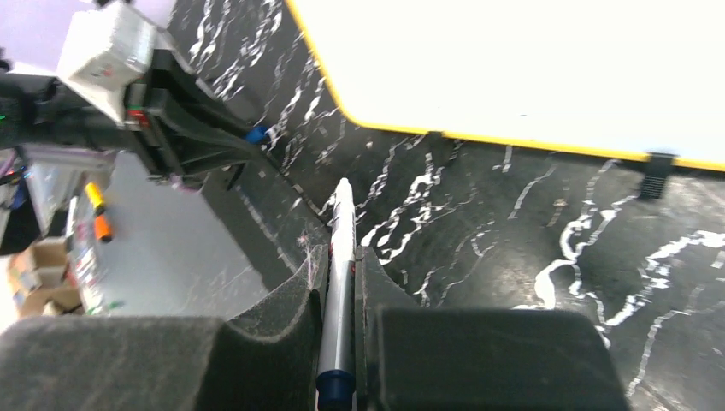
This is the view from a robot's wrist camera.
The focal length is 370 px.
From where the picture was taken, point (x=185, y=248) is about 57.6 centimetres away.
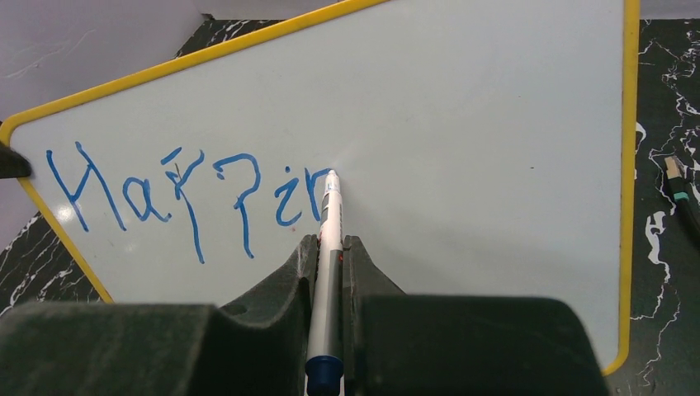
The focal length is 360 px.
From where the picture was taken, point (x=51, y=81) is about 59.9 centimetres away.
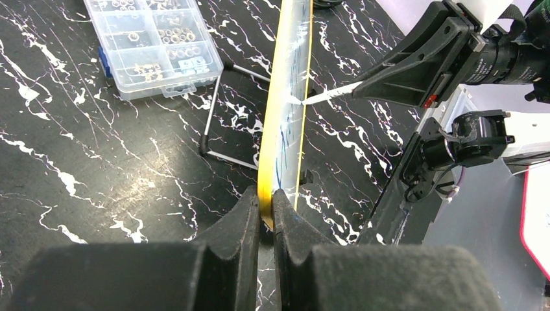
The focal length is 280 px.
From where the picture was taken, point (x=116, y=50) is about 31.0 centimetres away.
